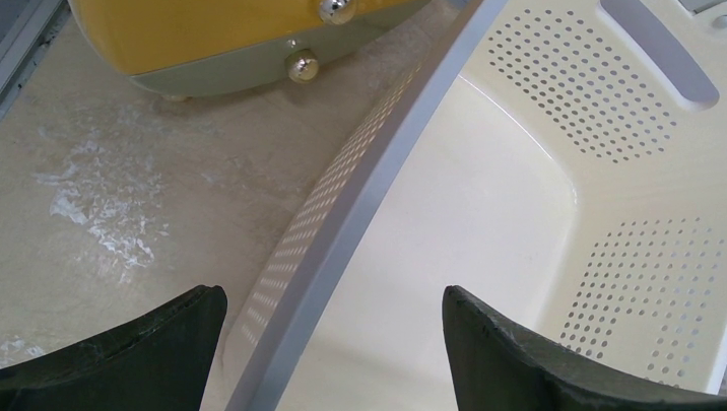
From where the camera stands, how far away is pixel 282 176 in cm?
34.8

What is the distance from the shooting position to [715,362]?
0.929 feet

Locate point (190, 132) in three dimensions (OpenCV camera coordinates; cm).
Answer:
(-12.9, -5.4, 32.5)

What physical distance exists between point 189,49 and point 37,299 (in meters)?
0.195

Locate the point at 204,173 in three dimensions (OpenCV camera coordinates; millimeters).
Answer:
(-119, -24, 325)

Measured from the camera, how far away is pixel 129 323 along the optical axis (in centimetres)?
10.1

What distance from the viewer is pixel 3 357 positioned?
265mm

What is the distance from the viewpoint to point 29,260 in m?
0.277

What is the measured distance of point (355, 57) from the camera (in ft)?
1.262

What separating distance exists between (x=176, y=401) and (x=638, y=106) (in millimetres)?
378

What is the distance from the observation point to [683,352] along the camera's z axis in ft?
0.986

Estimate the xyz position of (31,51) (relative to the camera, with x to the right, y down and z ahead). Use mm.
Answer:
(-234, -109, 304)

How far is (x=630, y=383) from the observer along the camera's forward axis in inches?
2.82

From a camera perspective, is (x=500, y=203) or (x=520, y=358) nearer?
(x=520, y=358)

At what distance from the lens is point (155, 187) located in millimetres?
311

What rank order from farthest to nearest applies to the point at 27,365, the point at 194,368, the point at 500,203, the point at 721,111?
the point at 500,203, the point at 721,111, the point at 194,368, the point at 27,365

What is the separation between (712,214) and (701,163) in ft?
0.133

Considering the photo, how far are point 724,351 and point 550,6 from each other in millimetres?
260

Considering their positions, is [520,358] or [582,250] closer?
[520,358]

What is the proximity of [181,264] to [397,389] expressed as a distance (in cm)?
20.1

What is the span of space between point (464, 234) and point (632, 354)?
15.8 cm

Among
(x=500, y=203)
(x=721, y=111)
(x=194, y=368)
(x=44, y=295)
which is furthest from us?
(x=500, y=203)
